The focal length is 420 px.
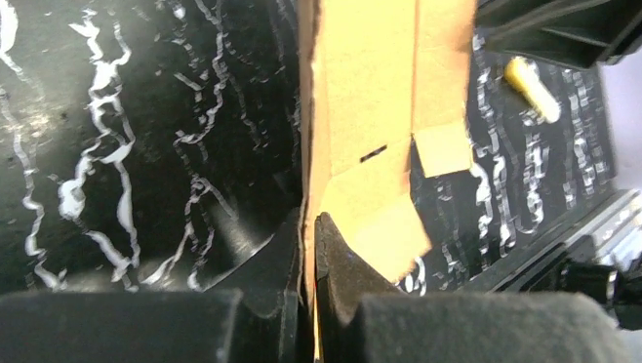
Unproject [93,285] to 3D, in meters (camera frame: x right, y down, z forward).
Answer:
(-0.126, 0.057, 0.232)

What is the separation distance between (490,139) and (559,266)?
0.678ft

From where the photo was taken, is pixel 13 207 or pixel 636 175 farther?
pixel 636 175

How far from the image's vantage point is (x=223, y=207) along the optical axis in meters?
0.28

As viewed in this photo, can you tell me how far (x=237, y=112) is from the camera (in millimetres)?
287

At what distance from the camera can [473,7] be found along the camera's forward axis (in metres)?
0.30

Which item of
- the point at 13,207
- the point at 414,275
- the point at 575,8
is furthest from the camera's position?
the point at 414,275

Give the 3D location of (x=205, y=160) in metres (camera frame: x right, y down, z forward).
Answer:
(-0.075, -0.014, 0.273)

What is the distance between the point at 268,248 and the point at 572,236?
597 mm

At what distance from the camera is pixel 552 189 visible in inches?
21.71

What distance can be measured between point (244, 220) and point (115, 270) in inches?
3.34

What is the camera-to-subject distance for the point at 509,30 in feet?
0.93

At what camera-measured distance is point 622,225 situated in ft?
2.25

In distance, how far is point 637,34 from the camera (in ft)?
0.89

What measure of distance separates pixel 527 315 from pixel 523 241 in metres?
0.53

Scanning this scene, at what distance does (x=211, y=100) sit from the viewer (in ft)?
0.91

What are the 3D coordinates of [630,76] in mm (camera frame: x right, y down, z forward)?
(490, -166, 658)

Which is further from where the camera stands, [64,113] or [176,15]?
[176,15]

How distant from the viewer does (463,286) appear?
1.417ft

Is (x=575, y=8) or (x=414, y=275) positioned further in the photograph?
(x=414, y=275)

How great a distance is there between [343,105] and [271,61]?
0.225 feet

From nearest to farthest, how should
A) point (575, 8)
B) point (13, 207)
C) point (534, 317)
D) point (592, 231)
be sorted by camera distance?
point (534, 317)
point (13, 207)
point (575, 8)
point (592, 231)

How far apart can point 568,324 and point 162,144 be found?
25.5 cm
